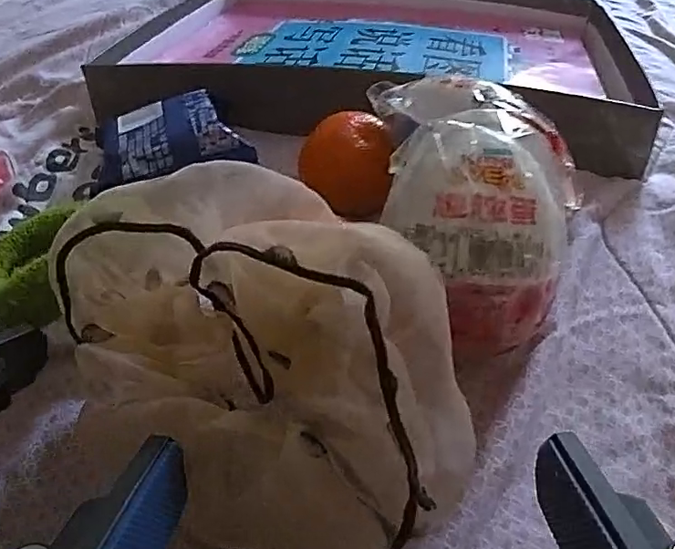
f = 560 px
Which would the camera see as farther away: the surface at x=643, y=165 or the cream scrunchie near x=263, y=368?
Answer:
the surface at x=643, y=165
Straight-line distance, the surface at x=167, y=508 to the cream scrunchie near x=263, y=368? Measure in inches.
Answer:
1.5 in
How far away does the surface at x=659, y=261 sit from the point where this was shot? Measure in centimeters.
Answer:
18.9 cm
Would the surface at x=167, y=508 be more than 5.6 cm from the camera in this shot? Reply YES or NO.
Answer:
YES
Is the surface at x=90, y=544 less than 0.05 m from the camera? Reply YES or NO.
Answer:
NO
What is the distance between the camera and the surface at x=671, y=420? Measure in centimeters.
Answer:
14.1 cm
